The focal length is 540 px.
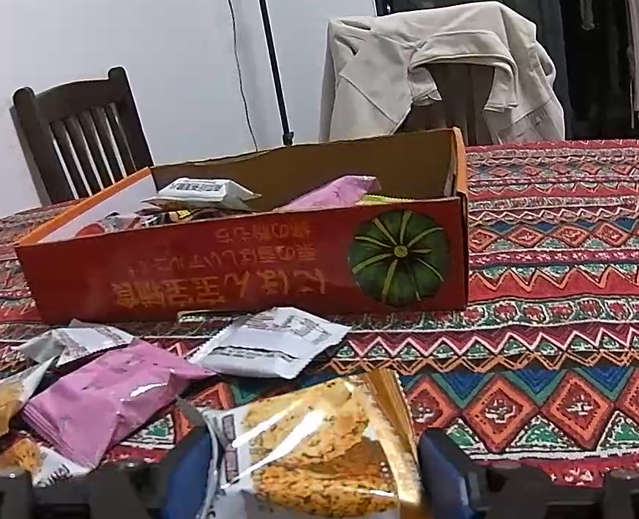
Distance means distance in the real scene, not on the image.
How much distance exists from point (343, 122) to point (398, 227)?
986mm

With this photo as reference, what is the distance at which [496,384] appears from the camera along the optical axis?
0.796ft

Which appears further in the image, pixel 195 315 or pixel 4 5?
pixel 4 5

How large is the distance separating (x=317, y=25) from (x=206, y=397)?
5.960 ft

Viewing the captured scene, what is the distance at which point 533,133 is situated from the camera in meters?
1.158

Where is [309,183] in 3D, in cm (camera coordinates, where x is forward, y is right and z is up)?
(53.7, -1.0, 7.5)

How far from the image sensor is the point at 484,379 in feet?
0.816

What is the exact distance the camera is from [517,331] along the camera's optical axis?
279 mm

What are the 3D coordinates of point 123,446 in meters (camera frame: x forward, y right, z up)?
(0.243, -0.097, -0.090)

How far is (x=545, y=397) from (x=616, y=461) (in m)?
0.051

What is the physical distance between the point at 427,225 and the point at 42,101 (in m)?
0.969

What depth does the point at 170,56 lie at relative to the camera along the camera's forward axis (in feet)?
4.927

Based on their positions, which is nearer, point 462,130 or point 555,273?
point 555,273

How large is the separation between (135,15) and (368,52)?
668 mm

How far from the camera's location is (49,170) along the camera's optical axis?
0.990 meters

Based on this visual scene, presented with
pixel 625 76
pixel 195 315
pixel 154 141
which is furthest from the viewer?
pixel 625 76

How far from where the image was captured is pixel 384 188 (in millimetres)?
520

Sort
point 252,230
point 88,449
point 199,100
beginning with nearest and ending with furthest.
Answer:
point 88,449, point 252,230, point 199,100

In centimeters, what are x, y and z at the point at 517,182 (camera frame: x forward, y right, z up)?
(53.8, 20.5, 8.3)

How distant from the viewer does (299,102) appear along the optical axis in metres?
1.923

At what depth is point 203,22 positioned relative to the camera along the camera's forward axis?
5.496 feet

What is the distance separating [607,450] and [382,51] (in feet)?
3.768

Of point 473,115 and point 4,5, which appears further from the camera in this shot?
point 473,115
